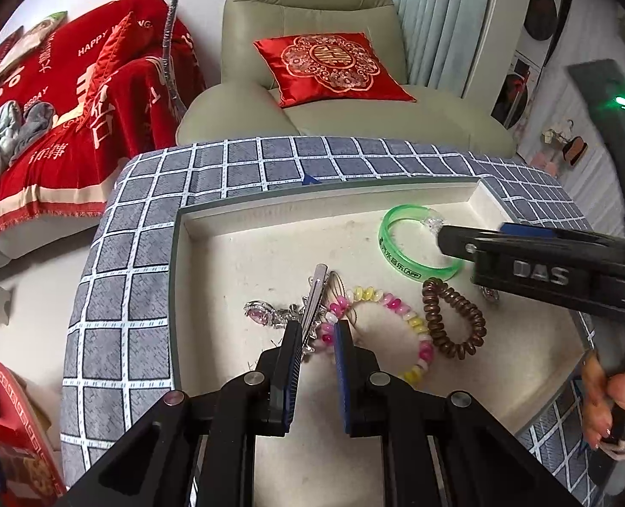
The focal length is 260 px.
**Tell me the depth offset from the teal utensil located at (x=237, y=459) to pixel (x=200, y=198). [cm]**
Not in the image.

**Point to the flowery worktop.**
No flowery worktop visible.

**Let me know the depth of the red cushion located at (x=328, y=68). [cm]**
Approx. 62.6 centimetres.

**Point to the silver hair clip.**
(x=316, y=285)

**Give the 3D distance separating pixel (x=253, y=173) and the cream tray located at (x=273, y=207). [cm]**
Approx. 8.3 centimetres.

